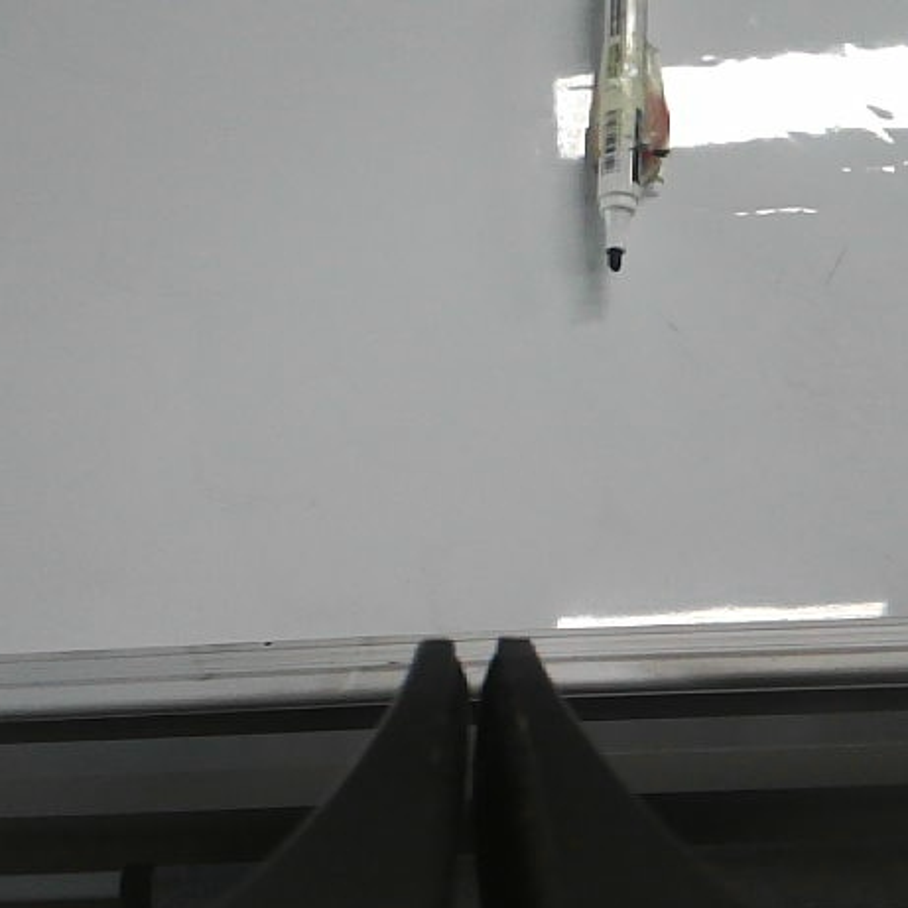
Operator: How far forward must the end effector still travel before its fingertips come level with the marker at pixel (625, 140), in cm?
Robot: 25 cm
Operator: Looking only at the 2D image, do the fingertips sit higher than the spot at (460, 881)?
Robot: yes
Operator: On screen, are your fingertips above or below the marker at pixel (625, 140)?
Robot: below
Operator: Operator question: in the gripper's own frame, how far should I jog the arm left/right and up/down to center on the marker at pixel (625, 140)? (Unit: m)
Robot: right by 0.06 m, then up by 0.05 m
